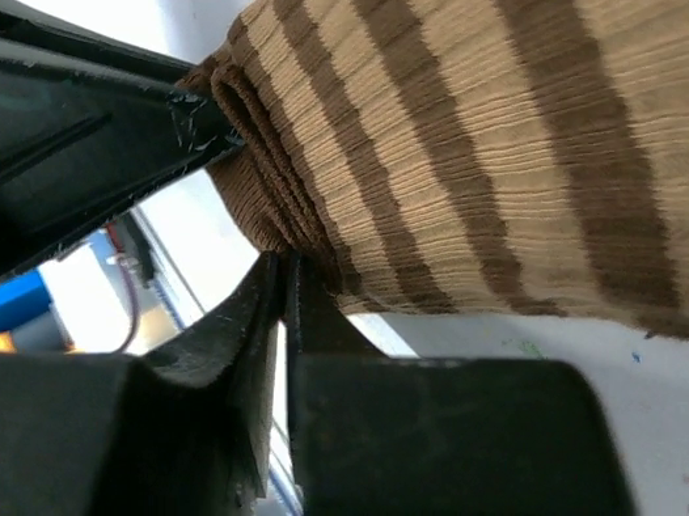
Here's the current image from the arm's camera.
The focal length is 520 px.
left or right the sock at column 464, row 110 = right
